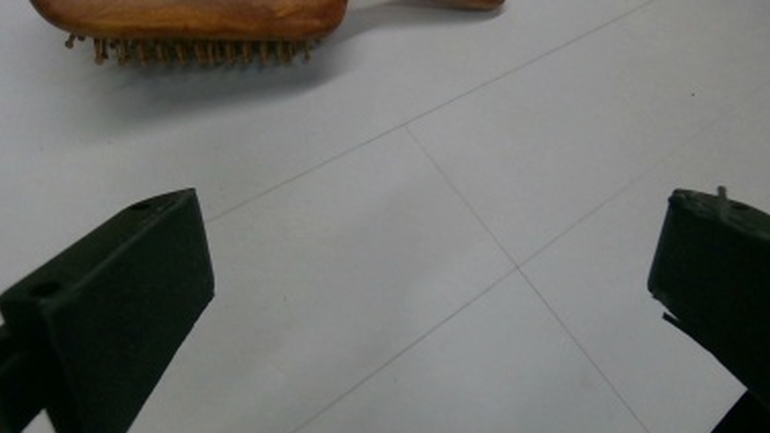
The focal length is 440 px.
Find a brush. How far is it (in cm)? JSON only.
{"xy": [141, 31], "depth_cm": 17.3}
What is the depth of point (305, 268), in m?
0.19
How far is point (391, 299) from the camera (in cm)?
19.0
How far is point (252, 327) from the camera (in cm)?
17.6
